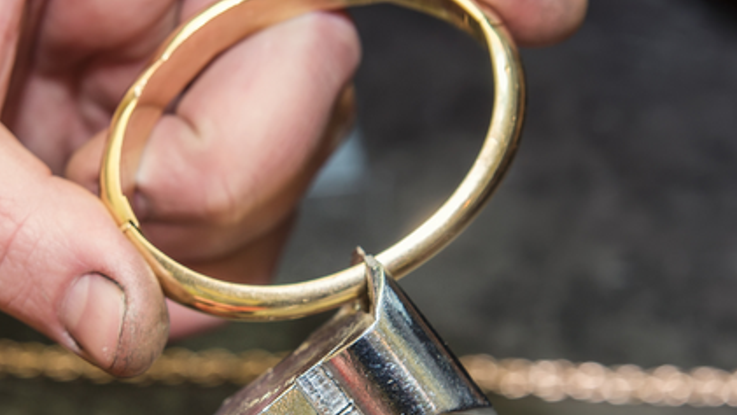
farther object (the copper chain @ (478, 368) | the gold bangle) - The copper chain
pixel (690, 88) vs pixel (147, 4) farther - Pixel (690, 88)
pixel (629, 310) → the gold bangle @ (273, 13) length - 0.110 m
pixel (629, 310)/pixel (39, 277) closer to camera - Pixel (39, 277)
